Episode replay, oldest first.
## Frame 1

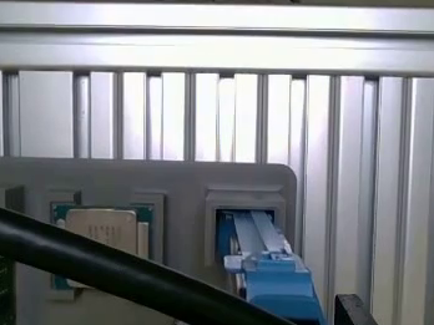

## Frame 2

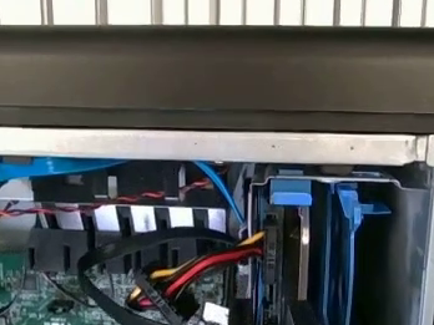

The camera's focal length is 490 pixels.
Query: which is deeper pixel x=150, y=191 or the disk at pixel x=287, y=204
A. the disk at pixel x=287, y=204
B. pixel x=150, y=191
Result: B
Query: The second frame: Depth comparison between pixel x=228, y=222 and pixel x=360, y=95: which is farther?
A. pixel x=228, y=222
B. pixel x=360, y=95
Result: A
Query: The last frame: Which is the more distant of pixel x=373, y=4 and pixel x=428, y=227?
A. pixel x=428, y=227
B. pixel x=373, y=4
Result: B
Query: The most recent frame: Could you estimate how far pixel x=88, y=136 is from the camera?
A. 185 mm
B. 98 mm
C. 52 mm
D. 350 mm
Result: A
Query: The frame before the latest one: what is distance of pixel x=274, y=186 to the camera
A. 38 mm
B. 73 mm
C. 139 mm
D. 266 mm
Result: D
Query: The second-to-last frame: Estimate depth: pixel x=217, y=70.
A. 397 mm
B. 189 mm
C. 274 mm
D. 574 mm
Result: C
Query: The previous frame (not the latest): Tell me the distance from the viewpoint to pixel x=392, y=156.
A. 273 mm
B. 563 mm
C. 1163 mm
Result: A
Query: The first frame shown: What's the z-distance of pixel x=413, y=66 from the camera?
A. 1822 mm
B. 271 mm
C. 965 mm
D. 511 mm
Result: B
